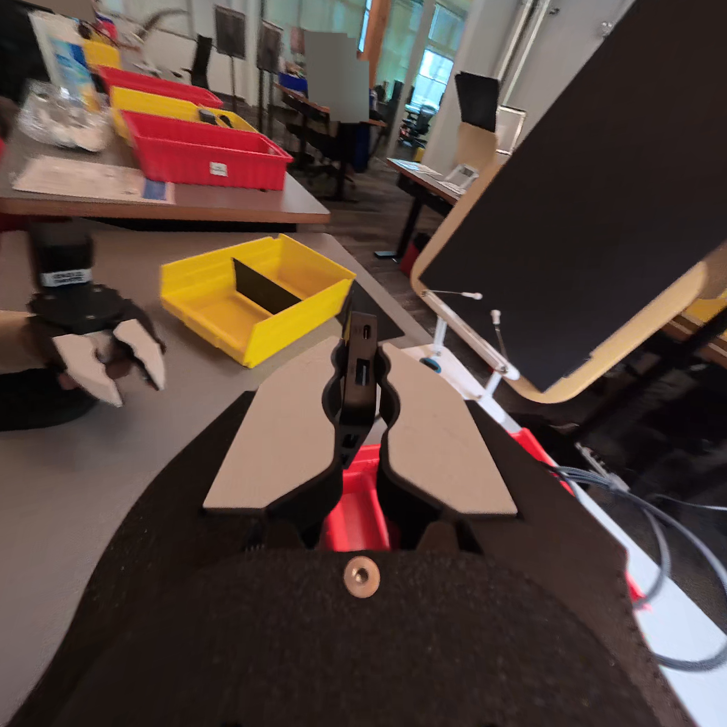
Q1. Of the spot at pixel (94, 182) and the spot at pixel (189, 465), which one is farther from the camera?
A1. Looks like the spot at pixel (94, 182).

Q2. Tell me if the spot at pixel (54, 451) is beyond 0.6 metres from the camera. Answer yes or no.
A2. No

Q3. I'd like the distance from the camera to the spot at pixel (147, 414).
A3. Looks like 0.424 metres.

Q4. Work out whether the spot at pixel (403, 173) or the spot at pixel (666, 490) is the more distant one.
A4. That would be the spot at pixel (403, 173).

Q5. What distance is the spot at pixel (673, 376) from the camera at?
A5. Roughly 2.414 metres from the viewpoint.

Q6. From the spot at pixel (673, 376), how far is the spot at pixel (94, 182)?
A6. It comes to 3.568 metres.

